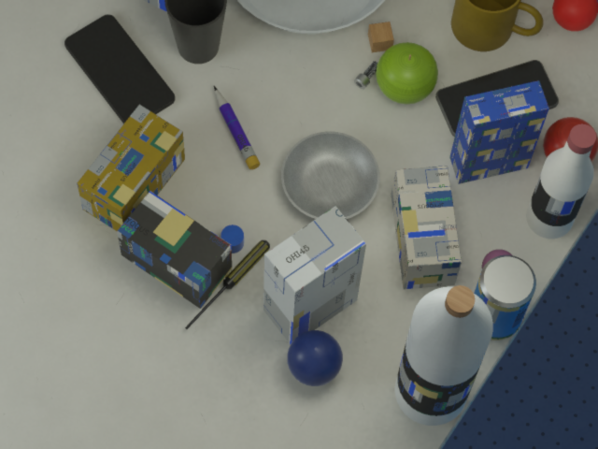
Q1. What depth does the camera see the point at (438, 397) at? Roughly is fine.
A1. approximately 192 cm

Q2. How far is the point at (164, 283) from me, looking through this camera? Roughly is fine.
A2. approximately 208 cm

Q3. Let me check the distance from the cube at (380, 36) to the point at (236, 229). Roughly is fine.
A3. approximately 33 cm

Q4. How far is it from the box at (425, 227) over to the point at (531, 95)? Roughly is fine.
A4. approximately 20 cm

Q5. 500 cm: is the box at (425, 227) farther than that from the camera?
A5. nope

Q6. How far back from the lens is the point at (531, 95)? Roughly is fine.
A6. approximately 201 cm

